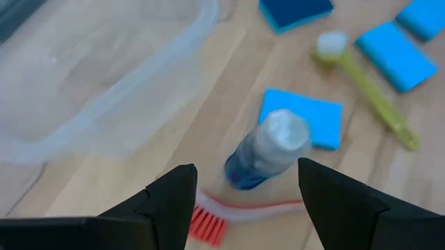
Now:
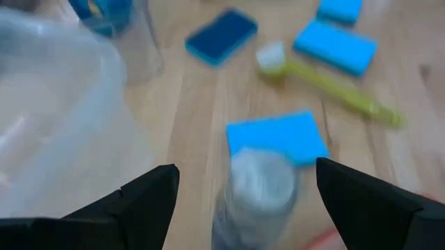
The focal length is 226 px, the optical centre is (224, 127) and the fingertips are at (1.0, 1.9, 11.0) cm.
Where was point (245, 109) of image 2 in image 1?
[287, 80]
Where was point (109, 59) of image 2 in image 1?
[208, 8]
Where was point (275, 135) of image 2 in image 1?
[303, 112]
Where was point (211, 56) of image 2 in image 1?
[278, 22]
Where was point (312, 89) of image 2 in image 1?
[353, 88]
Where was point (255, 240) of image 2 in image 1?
[264, 168]
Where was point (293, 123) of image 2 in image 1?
[322, 109]
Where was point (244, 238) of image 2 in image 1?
[256, 163]
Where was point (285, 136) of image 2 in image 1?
[310, 117]
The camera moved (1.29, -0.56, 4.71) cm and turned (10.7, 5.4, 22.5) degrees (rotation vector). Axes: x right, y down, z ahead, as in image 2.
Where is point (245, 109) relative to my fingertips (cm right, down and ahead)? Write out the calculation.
Same point in image 1: (287, 80)
Lens distortion: small
Without the rotation = (287, 80) rotated by (-10.7, -5.4, -22.5) degrees = (250, 107)
Disparity in x = 250 − 245 = 5 px, too small to triangulate
Depth ≈ 29.0 cm
Right of the camera = (x − centre x) × depth ÷ focal length = (245 − 224) × 29.0 ÷ 226 = 2.7 cm
Down from the camera = (y − centre y) × depth ÷ focal length = (109 − 127) × 29.0 ÷ 226 = -2.3 cm
From the fingertips = (right, down, depth) − fingertips = (2.7, -2.3, 29.0) − (1.0, 1.9, 11.0) = (1.7, -4.2, 18.0) cm
Between the fingers? no
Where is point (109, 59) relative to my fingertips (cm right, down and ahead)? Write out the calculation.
Same point in image 1: (208, 8)
Lens distortion: small
Without the rotation = (208, 8) rotated by (-10.7, -5.4, -22.5) degrees = (154, 73)
Disparity in x = 154 − 109 = 45 px
Pixels from centre = 154 − 224 = -70 px
Depth = (focal length × move right − pixels from centre × move ahead) ÷ disparity = (226 × 1.29 − (-70) × 4.71) ÷ 45 = (291.54 − (-329.7)) ÷ 45 = 621.24 ÷ 45 = 13.8 cm
Right of the camera = (x − centre x) × depth ÷ focal length = (109 − 224) × 13.8 ÷ 226 = -7.0 cm
Down from the camera = (y − centre y) × depth ÷ focal length = (59 − 127) × 13.8 ÷ 226 = -4.2 cm
From the fingertips = (right, down, depth) − fingertips = (-7.0, -4.2, 13.8) − (1.0, 1.9, 11.0) = (-8.0, -6.1, 2.8) cm
Between the fingers? no
